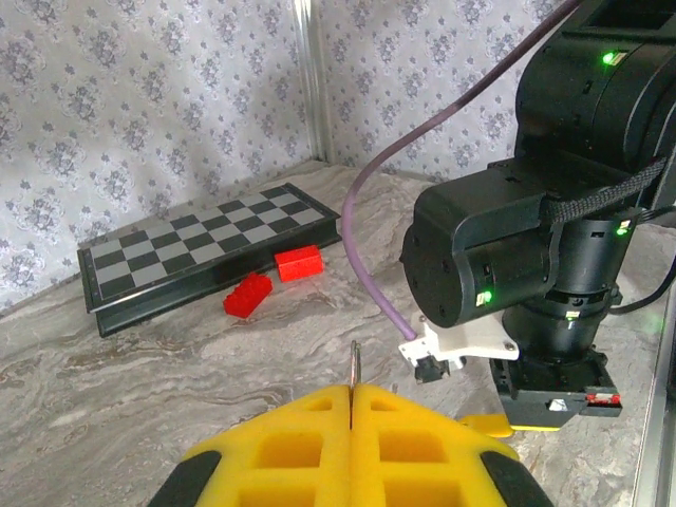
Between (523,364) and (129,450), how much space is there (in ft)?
1.12

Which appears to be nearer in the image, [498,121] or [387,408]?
[387,408]

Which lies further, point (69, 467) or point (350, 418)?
point (69, 467)

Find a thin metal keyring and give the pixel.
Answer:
(355, 362)

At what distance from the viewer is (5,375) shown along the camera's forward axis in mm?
465

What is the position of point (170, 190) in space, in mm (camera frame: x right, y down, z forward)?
(-315, -116, 753)

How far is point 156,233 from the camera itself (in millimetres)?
636

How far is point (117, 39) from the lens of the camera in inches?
24.43

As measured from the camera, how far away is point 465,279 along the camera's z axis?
19.0cm

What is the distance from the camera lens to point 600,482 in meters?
0.31

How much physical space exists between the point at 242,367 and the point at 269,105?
0.63 m

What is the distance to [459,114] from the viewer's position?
0.80 m

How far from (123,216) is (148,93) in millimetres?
207

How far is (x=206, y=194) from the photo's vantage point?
2.676 ft

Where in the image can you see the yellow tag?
(484, 425)

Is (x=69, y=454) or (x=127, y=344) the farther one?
(x=127, y=344)

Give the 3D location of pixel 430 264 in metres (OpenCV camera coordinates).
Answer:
(0.044, 0.005, 0.212)

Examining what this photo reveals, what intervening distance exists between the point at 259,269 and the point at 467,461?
1.787 feet

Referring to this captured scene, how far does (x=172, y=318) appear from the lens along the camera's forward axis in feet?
1.72
